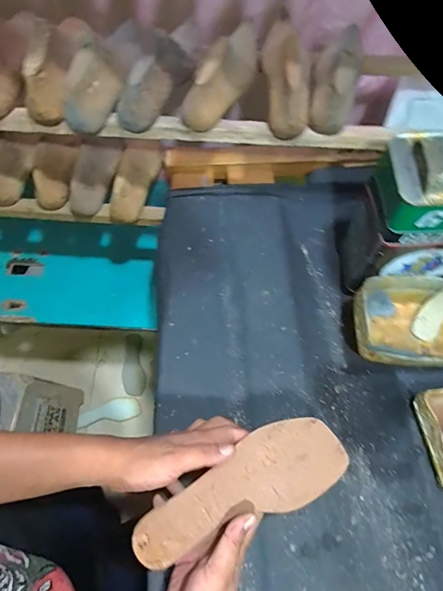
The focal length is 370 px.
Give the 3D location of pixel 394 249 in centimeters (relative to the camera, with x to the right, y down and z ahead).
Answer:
(22.8, -6.0, 49.1)

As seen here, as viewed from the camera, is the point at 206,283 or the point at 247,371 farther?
the point at 206,283

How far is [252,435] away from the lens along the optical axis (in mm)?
415

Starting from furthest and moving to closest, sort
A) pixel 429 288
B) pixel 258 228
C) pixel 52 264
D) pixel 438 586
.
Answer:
pixel 52 264 > pixel 258 228 > pixel 429 288 > pixel 438 586

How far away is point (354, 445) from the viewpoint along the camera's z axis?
0.543 meters

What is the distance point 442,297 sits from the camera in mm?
574

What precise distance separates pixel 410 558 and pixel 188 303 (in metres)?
0.457

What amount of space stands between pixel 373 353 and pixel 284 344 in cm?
12.9

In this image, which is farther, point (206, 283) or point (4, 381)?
point (4, 381)

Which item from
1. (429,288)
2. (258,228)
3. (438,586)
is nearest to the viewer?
(438,586)

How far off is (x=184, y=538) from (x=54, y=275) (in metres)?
0.742

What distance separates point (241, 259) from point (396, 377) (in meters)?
0.307

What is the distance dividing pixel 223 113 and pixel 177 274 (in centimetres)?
25.4

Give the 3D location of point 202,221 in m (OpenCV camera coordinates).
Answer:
(-0.035, -0.134, 0.670)

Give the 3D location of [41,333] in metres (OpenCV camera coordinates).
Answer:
(-0.722, 0.153, 1.495)

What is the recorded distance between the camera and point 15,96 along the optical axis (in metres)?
0.524

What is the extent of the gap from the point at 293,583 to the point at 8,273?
89.2 centimetres

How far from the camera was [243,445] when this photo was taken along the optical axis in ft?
1.347

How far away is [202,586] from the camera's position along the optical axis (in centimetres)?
33.7

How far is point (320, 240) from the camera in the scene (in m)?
0.706

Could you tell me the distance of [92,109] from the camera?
1.635 ft

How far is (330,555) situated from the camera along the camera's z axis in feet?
1.527
